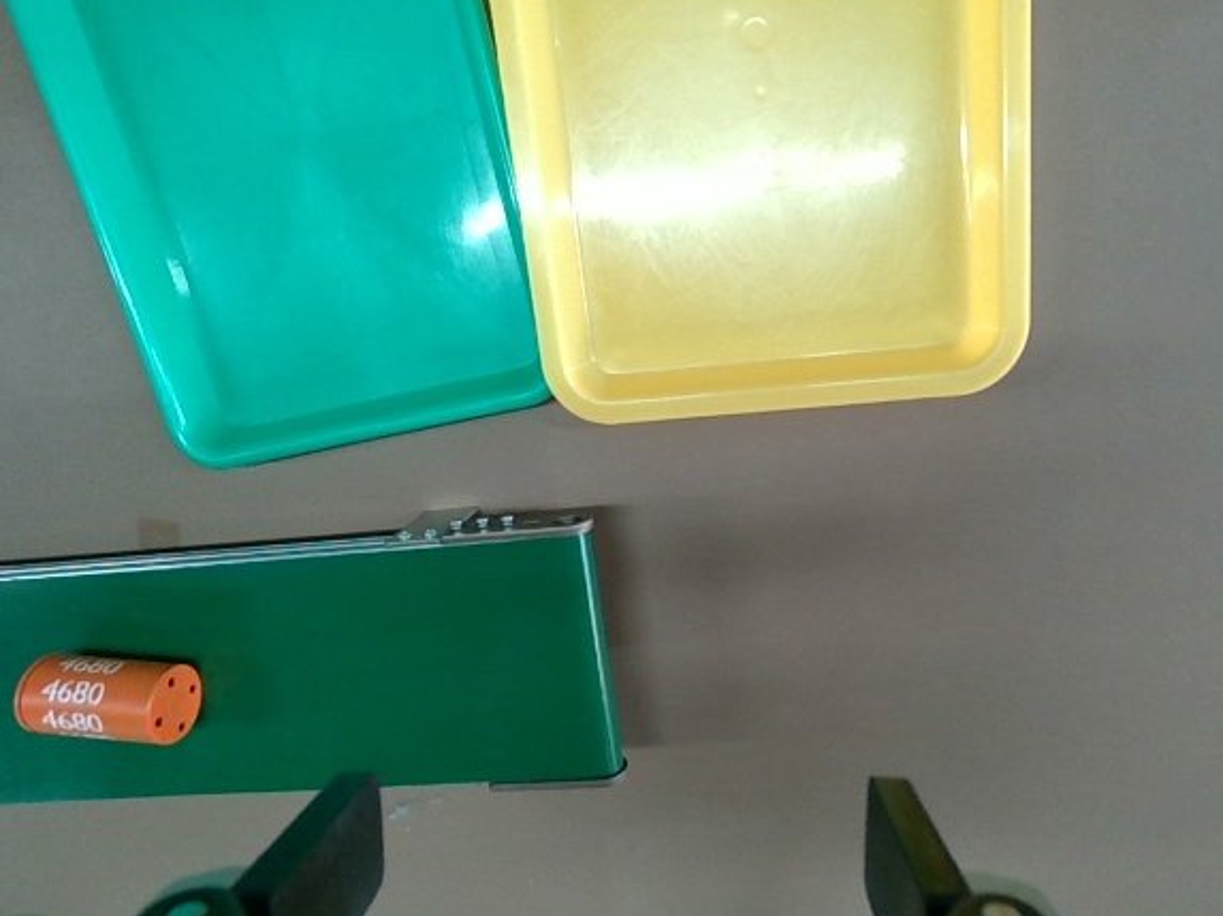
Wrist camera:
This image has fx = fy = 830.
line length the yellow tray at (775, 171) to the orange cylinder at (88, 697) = 48.7 cm.
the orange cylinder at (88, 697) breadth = 4.4 cm.
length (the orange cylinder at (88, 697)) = 10.0 cm.
